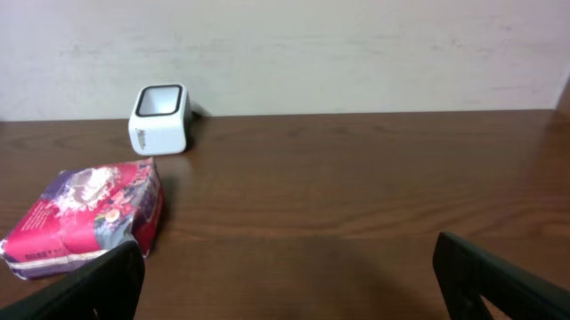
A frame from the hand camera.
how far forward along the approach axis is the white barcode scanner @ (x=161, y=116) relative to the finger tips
about 37.7 centimeters
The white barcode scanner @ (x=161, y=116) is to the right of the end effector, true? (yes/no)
no
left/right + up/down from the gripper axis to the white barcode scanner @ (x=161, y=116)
19.7 centimeters to the left / 5.9 centimeters down
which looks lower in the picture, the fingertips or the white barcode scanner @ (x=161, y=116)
the fingertips
